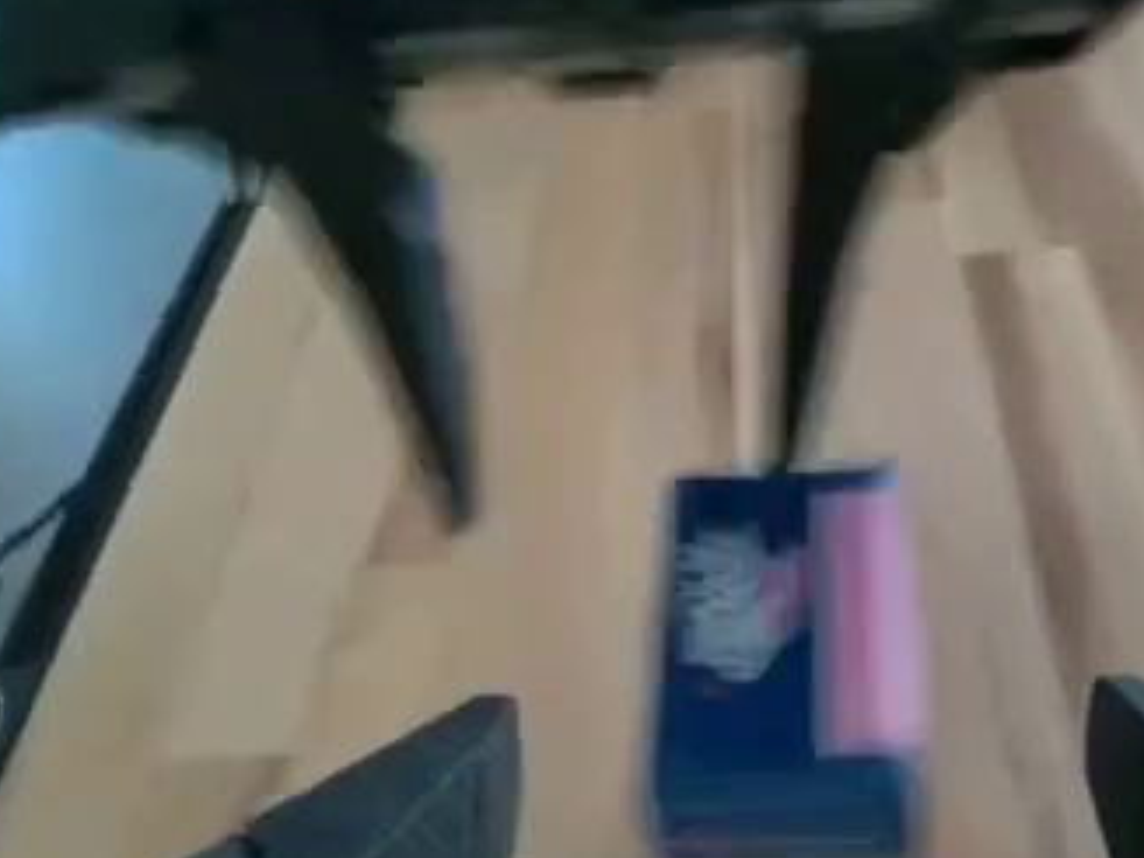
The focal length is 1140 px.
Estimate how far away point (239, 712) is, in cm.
34.5
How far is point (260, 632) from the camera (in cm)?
36.5
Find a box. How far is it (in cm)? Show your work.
Pixel: (778, 723)
Edge pixels: (652, 761), (918, 761)
Apparent size = 918 - 652 = 266 px
True size: about 4.0 cm
Distance = focal length * true size / apparent size = 1140 * 4.0 / 266 = 17.1 cm
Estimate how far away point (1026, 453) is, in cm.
36.9
